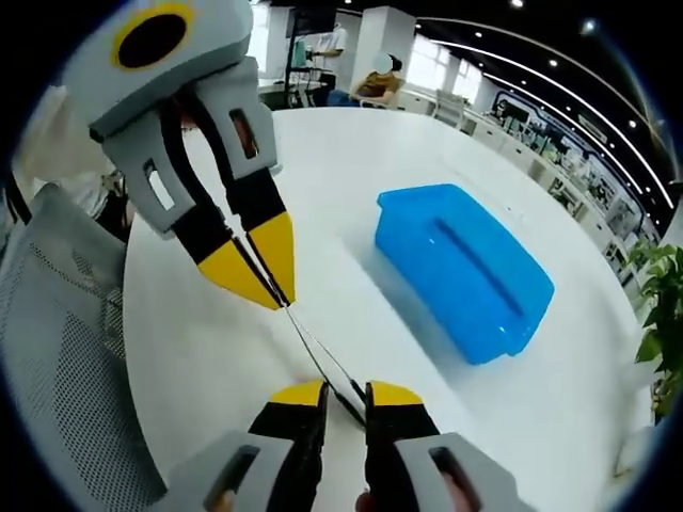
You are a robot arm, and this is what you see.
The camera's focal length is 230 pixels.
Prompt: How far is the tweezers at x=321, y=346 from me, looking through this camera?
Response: around 6.0 in

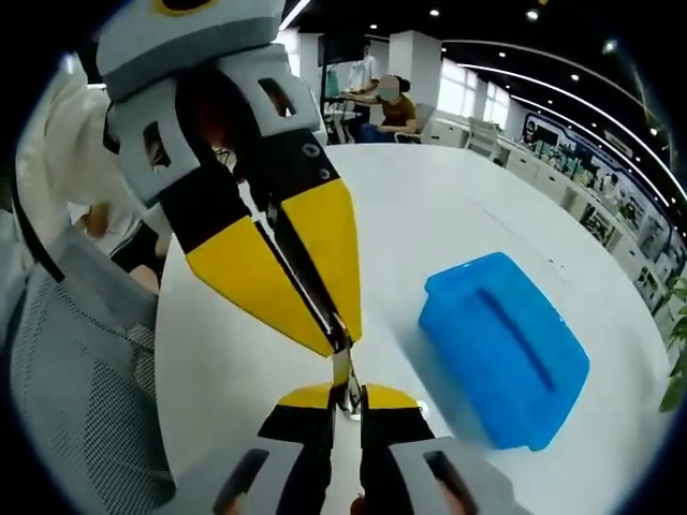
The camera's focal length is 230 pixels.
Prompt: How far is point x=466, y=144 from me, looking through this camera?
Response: around 85.1 in

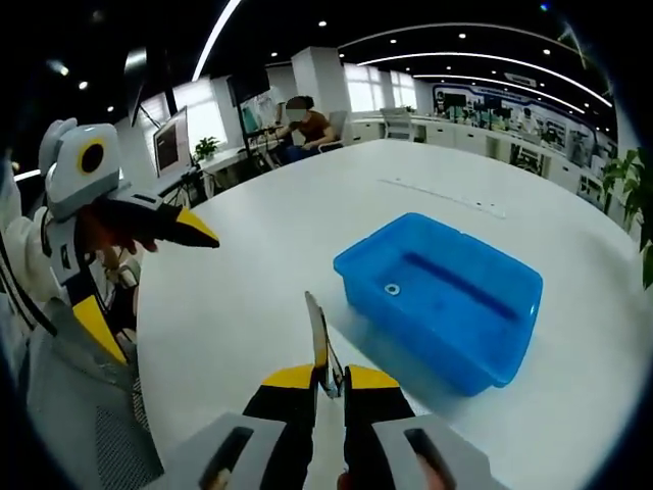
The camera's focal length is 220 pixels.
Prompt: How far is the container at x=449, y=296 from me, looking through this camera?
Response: around 7.5 in

